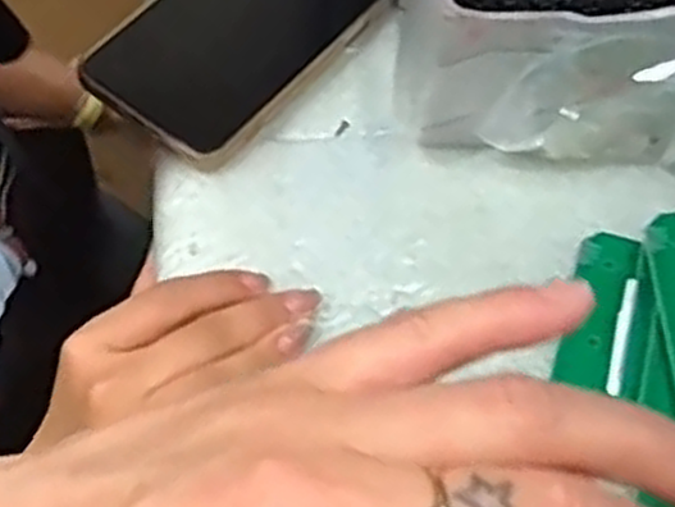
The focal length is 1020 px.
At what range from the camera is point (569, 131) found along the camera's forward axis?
0.403m

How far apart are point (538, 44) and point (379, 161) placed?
82 mm

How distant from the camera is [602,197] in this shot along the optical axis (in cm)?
41.7

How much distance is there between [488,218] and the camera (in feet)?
1.356

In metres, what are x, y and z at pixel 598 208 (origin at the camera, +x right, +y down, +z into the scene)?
(0.103, -0.018, 0.415)

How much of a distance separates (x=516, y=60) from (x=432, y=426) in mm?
241

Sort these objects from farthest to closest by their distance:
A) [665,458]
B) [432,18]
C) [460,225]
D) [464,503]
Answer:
[460,225], [432,18], [665,458], [464,503]

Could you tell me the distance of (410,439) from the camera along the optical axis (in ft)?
0.543

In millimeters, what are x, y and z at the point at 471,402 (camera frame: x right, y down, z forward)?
(22, 24, 168)

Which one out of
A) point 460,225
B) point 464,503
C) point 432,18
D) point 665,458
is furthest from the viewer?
point 460,225

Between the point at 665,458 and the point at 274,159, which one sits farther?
the point at 274,159

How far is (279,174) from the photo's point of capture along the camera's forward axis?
41.1 centimetres

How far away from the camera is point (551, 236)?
1.342ft

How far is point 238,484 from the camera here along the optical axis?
0.508 ft

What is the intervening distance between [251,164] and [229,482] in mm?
265

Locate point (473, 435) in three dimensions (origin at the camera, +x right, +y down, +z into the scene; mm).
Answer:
(22, 29, 166)

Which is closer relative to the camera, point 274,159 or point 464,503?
point 464,503

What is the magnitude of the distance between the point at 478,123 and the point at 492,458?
0.847 feet

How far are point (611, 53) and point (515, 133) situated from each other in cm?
4.9

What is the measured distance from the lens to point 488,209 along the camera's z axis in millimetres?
415

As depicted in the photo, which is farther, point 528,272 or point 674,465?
point 528,272

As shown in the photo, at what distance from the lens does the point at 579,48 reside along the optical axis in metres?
0.372

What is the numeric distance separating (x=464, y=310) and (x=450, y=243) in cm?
21.7
